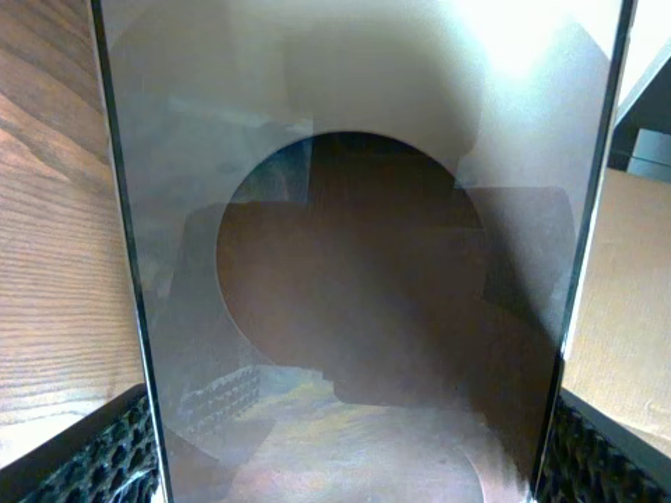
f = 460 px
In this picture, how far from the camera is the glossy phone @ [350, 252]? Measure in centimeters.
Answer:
The depth is 7.8 cm.
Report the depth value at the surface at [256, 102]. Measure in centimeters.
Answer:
Close to 7.1 cm.
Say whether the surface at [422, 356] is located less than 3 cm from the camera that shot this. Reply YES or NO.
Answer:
NO
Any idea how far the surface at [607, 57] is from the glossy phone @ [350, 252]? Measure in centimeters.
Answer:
Looks like 4.9 cm.
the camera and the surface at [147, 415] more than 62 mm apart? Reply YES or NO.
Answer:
YES
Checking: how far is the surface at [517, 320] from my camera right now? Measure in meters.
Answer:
That's 0.080 m.
